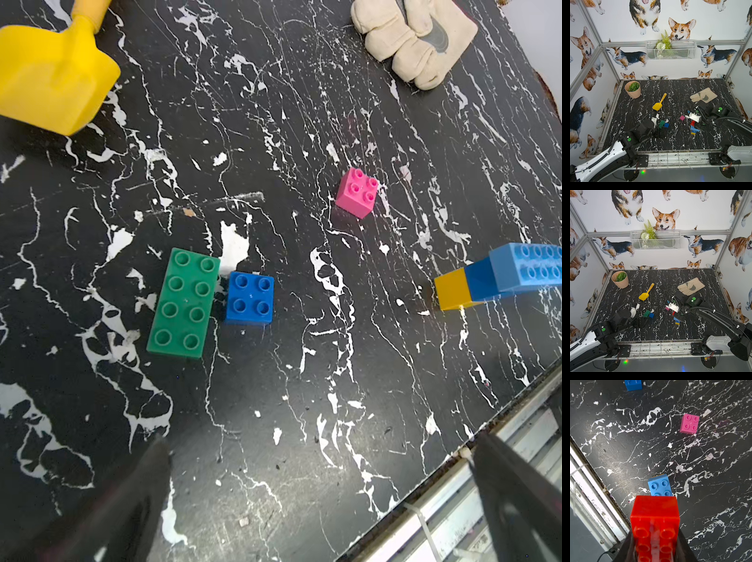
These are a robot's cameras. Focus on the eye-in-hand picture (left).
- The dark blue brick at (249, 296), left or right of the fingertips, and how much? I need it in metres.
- 0.052m to the left
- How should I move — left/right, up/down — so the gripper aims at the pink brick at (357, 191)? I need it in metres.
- 0.030m to the right / 0.023m up
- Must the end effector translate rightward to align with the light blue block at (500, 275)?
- Yes
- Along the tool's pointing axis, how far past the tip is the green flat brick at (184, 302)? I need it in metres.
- 0.109m
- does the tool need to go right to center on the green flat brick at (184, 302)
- No
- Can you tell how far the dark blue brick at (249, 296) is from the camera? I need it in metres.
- 0.218m
